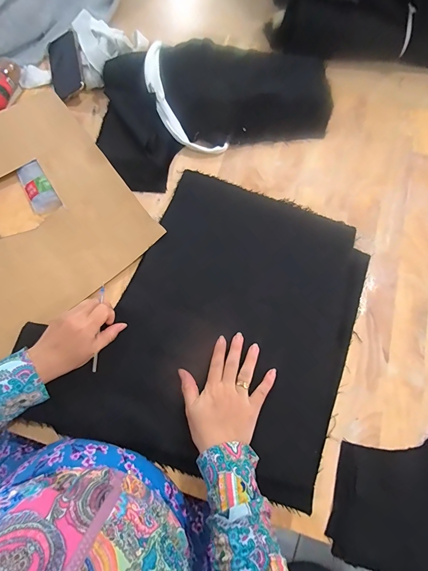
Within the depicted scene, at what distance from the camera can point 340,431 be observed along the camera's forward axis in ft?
1.379

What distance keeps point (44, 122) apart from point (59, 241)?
227mm

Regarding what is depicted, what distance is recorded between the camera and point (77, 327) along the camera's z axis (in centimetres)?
39.3

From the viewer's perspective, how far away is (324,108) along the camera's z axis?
57.4cm

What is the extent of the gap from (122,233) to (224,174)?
0.728 ft

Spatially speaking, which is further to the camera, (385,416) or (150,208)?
(150,208)

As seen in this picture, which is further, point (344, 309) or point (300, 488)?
point (344, 309)

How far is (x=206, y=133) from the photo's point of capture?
55.9cm

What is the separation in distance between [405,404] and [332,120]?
1.755ft

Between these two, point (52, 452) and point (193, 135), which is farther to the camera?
point (193, 135)

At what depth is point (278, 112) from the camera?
0.559 m

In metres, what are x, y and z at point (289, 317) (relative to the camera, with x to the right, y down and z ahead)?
(0.121, 0.051, 0.478)

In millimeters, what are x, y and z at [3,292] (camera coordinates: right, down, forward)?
(-332, 12, 472)

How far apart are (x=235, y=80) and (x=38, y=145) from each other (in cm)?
36.8

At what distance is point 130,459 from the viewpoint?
37.5cm

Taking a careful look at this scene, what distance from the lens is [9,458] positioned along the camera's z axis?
42.5 centimetres

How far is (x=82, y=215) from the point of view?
0.501 meters

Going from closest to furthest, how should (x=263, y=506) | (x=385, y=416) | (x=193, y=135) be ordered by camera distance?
(x=263, y=506), (x=385, y=416), (x=193, y=135)

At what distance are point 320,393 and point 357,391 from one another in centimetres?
5.6

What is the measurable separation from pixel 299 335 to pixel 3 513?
1.290 feet

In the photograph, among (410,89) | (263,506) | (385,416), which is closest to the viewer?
(263,506)

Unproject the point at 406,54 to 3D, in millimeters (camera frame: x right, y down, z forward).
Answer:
(423, -507, 656)

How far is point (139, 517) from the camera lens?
25.2cm
